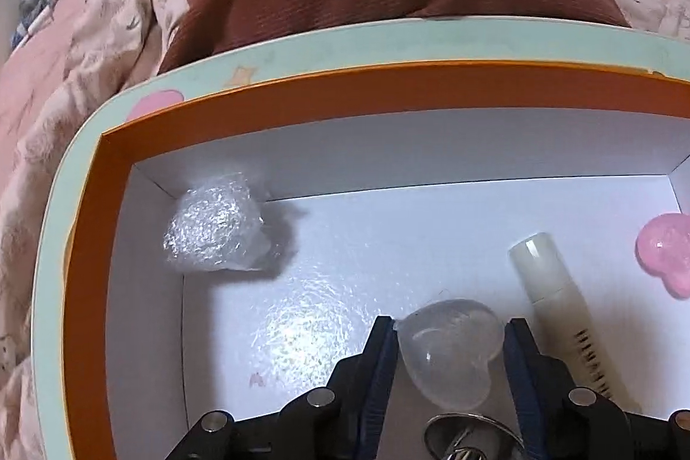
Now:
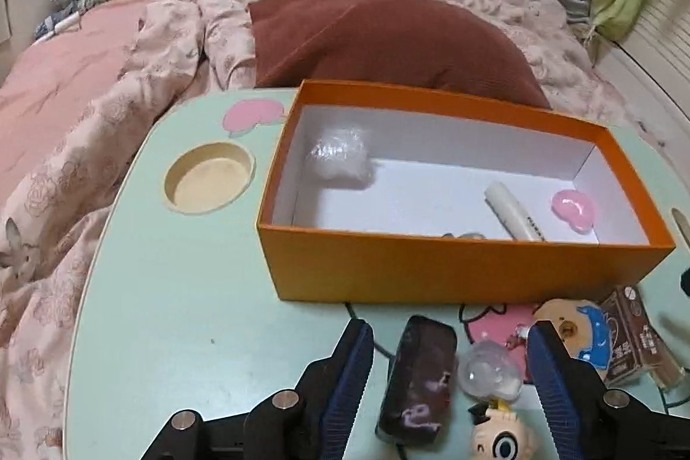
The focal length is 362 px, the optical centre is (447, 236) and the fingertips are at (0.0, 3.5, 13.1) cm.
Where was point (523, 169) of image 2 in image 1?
[585, 159]
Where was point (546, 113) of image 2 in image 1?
[635, 73]
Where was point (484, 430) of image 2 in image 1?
out of view
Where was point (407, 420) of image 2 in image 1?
out of view
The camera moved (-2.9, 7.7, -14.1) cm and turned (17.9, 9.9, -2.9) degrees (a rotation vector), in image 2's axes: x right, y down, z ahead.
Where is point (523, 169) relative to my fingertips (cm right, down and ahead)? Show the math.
Match in image 1: (585, 159)
Lens distortion: small
Without the rotation = (585, 159) rotated by (-17.9, -9.9, 2.9) degrees = (516, 280)
Shift in y = 280 - 169 = 111 px
Pixels from centre = 280 - 236 = 44 px
Depth = (focal length * move down - pixels from centre * move ahead) / shift = (362 * 7.7 - 44 * (-14.1)) / 111 = (2787.4 - (-620.4)) / 111 = 3407.8 / 111 = 30.7 cm
Right of the camera: about 6.7 cm
Down from the camera: about -5.9 cm
Offset = (right, down, depth) - fingertips = (6.7, -5.9, 30.7) - (0.0, 3.5, 13.1) = (6.7, -9.4, 17.6) cm
Between the fingers? no
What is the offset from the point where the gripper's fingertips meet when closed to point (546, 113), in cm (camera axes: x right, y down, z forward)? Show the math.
Match in image 1: (635, 73)
Lens distortion: significant, but it mostly cancels in the depth
Without the rotation = (635, 73) rotated by (-17.9, -9.9, 2.9) degrees = (554, 209)
Shift in y = 209 - 113 = 96 px
Pixels from centre = 209 - 236 = -27 px
Depth = (focal length * move down - pixels from centre * move ahead) / shift = (362 * 7.7 - (-27) * (-14.1)) / 96 = (2787.4 - 380.7) / 96 = 2406.7 / 96 = 25.1 cm
Right of the camera: about 7.3 cm
Down from the camera: about -9.2 cm
Offset = (right, down, depth) - fingertips = (7.3, -9.2, 25.1) - (0.0, 3.5, 13.1) = (7.3, -12.7, 12.0) cm
Between the fingers? no
